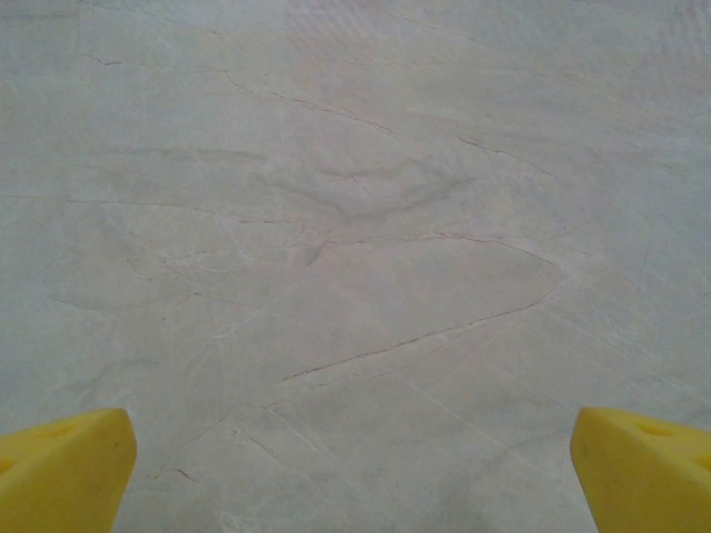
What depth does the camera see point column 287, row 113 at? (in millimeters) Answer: 228 millimeters
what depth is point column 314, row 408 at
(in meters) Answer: 0.142 meters
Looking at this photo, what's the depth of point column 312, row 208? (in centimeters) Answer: 19.1 centimeters
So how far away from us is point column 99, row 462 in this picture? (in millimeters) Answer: 82 millimeters
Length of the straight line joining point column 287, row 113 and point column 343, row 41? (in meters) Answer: 0.081 meters
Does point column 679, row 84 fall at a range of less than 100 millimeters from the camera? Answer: No
